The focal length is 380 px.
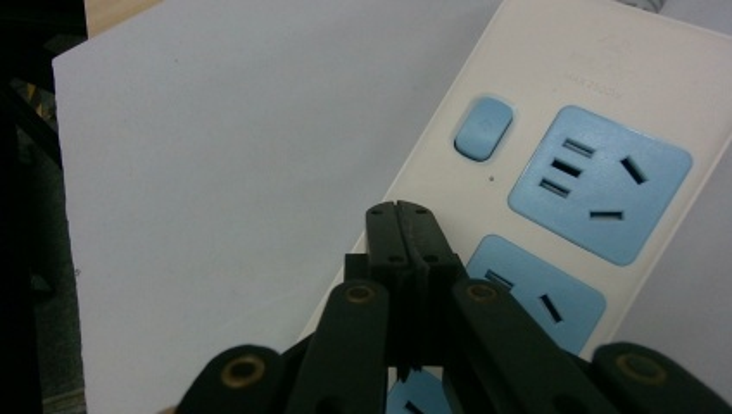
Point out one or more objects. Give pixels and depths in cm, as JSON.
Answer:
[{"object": "blue switch", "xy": [484, 130], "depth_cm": 10.7}]

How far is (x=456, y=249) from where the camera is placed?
0.106 m

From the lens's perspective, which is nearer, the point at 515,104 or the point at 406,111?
the point at 515,104

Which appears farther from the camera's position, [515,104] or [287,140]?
[287,140]

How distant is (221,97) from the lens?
0.174 m

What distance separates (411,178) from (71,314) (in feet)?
4.056

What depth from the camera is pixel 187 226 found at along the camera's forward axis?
0.167m

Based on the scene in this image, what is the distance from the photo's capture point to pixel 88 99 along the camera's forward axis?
19.7 cm

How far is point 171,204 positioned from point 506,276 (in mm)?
146

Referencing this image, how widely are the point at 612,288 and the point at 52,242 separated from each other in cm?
136.7

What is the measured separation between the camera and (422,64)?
5.92 inches

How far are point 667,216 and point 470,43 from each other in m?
0.092

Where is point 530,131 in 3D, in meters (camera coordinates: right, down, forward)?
(0.046, -0.021, 0.105)

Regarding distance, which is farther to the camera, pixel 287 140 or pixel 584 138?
pixel 287 140

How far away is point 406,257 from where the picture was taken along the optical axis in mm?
77

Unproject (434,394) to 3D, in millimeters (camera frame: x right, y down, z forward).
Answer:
(18, 48, 96)

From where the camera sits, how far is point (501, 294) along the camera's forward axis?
0.069 metres

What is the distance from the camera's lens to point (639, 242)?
0.094m
